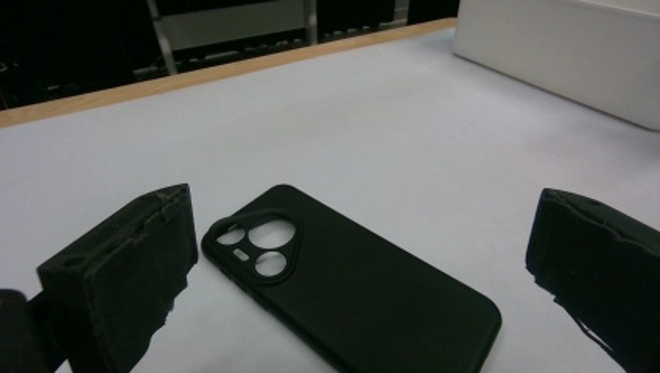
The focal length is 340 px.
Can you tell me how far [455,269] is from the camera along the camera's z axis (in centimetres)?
20.2

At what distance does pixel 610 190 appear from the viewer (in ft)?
0.847

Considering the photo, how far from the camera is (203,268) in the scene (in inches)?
7.90

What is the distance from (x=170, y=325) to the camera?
17.3 cm

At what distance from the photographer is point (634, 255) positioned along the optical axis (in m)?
0.065

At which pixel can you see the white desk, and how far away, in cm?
(374, 131), 31.9 cm

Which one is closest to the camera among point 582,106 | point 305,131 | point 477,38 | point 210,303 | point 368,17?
point 210,303

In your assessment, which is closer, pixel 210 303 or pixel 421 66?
pixel 210 303

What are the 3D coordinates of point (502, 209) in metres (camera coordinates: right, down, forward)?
(0.125, 0.016, 0.241)

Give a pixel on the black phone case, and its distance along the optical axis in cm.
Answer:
[351, 283], 18.2 cm

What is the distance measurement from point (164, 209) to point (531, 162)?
0.973ft

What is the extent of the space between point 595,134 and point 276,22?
65.98 inches

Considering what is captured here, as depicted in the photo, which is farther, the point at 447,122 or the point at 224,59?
the point at 224,59

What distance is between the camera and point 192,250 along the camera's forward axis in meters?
0.088

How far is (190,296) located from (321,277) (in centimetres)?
7.3

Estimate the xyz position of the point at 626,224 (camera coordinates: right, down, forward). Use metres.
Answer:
(0.063, 0.008, 0.070)

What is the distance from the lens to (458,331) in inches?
6.40

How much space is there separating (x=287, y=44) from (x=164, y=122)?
1925 mm

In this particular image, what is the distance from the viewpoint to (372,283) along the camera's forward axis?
7.16 inches
